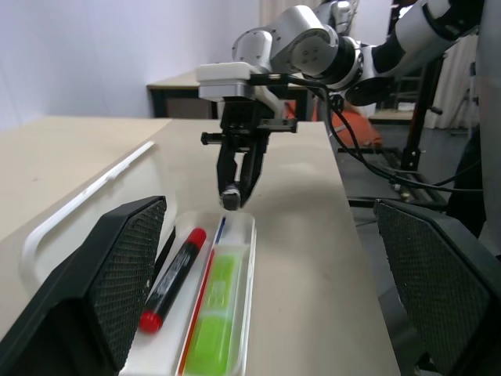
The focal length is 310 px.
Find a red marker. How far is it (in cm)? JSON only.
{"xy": [173, 273], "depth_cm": 26.4}
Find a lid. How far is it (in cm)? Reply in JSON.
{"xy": [86, 197], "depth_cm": 18.3}
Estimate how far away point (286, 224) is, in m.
0.365
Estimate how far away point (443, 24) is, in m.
0.334
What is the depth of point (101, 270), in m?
0.060
